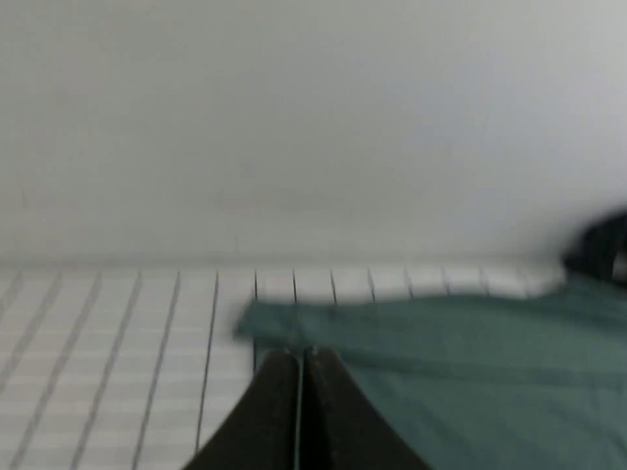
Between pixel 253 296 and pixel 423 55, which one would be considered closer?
pixel 423 55

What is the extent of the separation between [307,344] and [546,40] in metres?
0.336

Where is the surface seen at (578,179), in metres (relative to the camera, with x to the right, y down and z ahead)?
(0.268, -0.056, 0.612)

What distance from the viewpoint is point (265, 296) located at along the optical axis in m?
0.602

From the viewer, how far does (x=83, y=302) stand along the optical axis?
0.580 m

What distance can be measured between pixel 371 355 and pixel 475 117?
0.239 metres

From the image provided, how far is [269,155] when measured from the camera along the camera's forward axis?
558mm

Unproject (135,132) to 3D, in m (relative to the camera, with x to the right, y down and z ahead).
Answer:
(-0.161, -0.093, 0.531)

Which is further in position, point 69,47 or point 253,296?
point 253,296

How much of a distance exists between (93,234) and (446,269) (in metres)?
0.378

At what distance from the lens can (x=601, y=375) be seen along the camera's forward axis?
1.535 feet

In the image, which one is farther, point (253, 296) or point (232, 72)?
point (253, 296)

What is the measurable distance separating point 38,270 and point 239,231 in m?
0.221

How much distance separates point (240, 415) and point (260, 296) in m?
0.520

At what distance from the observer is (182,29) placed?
0.481m

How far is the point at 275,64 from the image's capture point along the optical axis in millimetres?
505

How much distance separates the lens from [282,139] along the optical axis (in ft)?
1.800

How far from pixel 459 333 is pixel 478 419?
0.333ft

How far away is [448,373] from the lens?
48.7cm

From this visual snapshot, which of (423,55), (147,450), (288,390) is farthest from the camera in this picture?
(423,55)

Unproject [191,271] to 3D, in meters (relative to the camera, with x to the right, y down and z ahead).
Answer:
(-0.131, 0.040, 0.628)

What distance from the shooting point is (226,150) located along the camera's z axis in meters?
0.551

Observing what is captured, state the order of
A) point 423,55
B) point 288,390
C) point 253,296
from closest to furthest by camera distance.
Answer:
point 288,390 → point 423,55 → point 253,296
